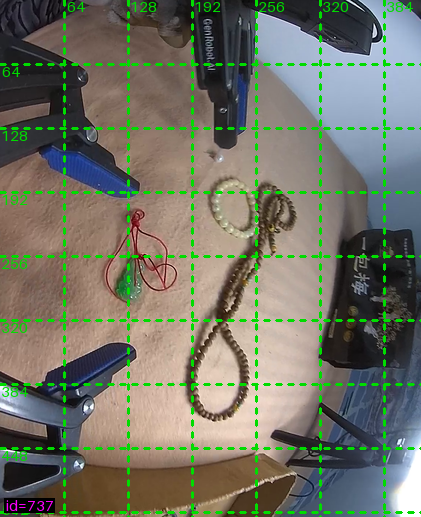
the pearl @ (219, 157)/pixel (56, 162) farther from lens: the pearl @ (219, 157)
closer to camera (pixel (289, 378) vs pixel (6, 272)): pixel (6, 272)
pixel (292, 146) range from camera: 304 mm
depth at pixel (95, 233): 137 mm
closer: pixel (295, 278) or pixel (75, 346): pixel (75, 346)
